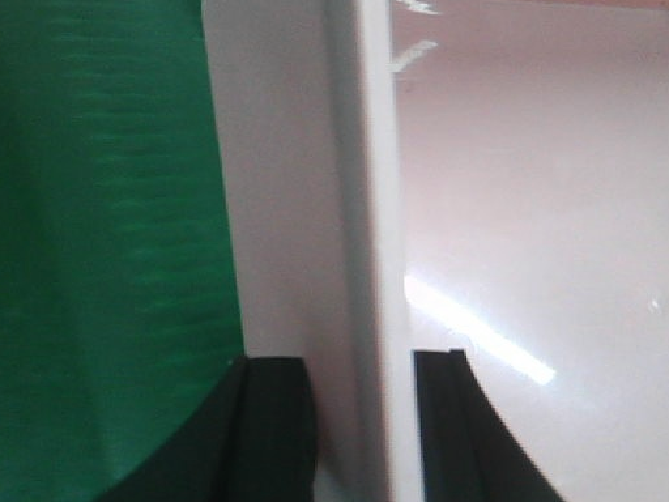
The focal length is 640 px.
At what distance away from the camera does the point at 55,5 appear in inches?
19.28

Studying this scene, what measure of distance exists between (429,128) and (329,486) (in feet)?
0.380

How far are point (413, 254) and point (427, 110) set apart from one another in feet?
0.153

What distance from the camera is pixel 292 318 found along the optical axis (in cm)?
11.9

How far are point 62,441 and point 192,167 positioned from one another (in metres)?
0.194

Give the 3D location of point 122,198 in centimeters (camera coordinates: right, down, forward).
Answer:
(-14.1, -3.5, 43.6)

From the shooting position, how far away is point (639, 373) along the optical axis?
21.0 cm

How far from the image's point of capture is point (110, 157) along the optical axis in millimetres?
447

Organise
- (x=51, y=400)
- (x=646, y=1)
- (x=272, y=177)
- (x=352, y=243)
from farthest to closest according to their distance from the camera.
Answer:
(x=51, y=400)
(x=646, y=1)
(x=272, y=177)
(x=352, y=243)

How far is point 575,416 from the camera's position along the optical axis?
0.198 metres

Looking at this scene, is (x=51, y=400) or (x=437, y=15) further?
(x=51, y=400)

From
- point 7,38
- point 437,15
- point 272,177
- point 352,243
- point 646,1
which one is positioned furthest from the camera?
point 7,38

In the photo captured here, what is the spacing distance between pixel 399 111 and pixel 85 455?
26.7 centimetres

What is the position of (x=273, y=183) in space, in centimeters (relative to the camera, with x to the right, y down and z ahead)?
(-1.1, -1.2, 11.7)

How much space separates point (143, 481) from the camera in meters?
0.078

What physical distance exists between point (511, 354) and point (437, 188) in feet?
0.178

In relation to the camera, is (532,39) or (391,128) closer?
(391,128)

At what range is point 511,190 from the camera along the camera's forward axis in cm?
20.0

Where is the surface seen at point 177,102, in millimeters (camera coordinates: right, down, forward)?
(-116, -109, 478)

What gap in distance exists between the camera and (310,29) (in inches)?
3.98

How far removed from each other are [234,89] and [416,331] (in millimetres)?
113

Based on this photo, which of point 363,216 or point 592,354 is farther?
point 592,354

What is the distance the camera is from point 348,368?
0.318 ft
